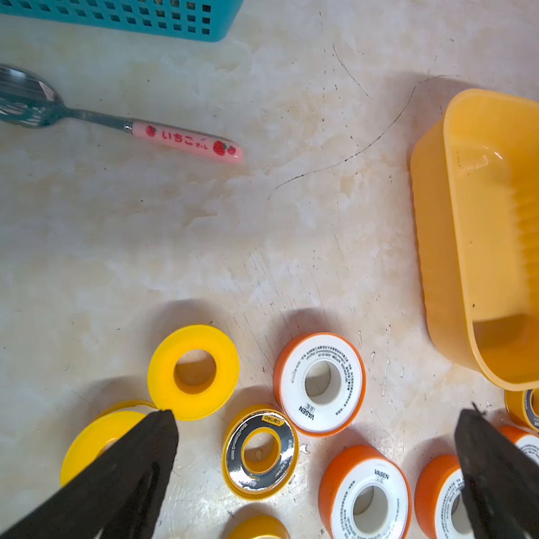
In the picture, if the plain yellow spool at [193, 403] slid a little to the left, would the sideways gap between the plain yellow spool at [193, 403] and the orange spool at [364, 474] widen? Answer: yes
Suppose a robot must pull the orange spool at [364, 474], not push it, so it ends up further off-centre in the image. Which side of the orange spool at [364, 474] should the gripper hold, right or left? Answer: right
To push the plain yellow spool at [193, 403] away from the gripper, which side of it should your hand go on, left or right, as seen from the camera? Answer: right
